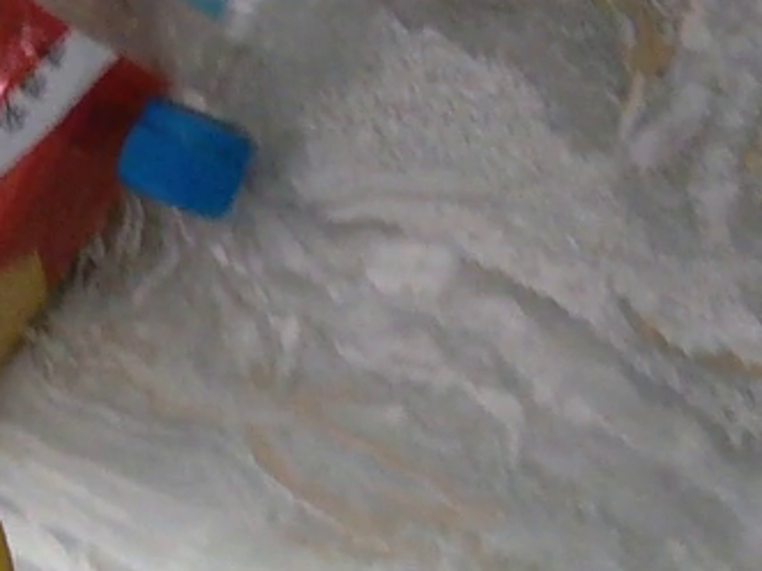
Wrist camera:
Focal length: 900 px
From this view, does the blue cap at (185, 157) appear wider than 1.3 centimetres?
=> Yes
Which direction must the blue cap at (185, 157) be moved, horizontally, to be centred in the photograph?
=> Right
